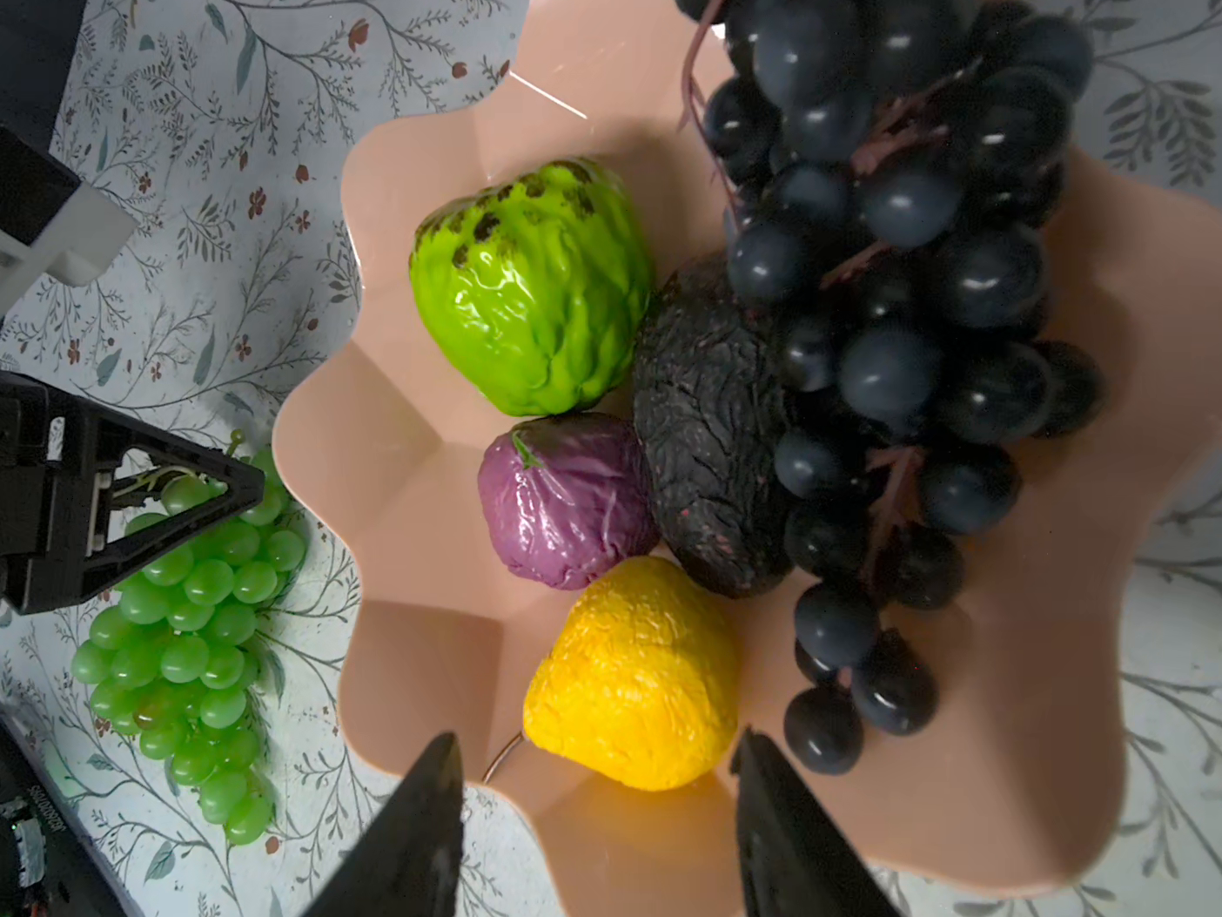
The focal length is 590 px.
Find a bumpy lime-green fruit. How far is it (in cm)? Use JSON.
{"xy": [532, 256], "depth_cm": 15.2}
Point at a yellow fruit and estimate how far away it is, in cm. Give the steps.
Position in the image: (630, 705)
Endpoints: (561, 633), (736, 720)
Apparent size = √((736 − 561)² + (720 − 633)²) = 195 px
True size ≈ 4.8 cm
Depth = focal length × true size ÷ apparent size = 590 × 4.8 ÷ 195 = 14.5 cm
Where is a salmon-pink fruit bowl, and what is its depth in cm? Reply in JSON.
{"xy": [984, 804], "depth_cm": 11.6}
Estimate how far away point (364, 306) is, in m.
0.209
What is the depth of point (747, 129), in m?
0.137
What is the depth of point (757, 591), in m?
0.161
